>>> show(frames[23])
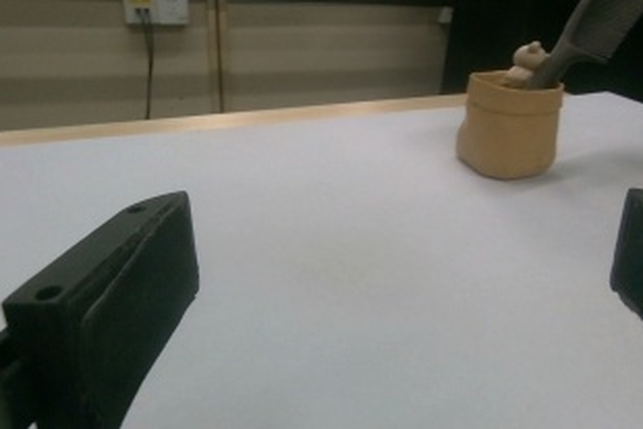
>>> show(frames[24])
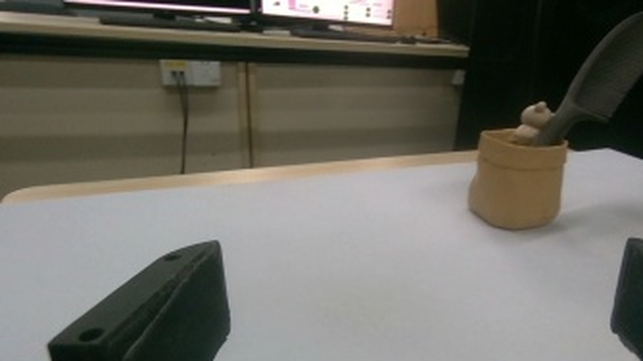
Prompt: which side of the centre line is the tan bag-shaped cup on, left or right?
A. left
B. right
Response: B

